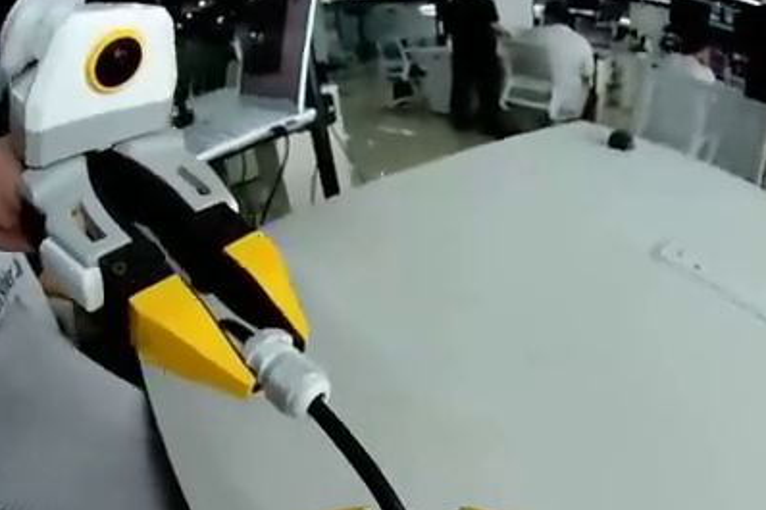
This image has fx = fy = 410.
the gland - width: 0.7 inches.
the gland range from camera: 4.5 inches.
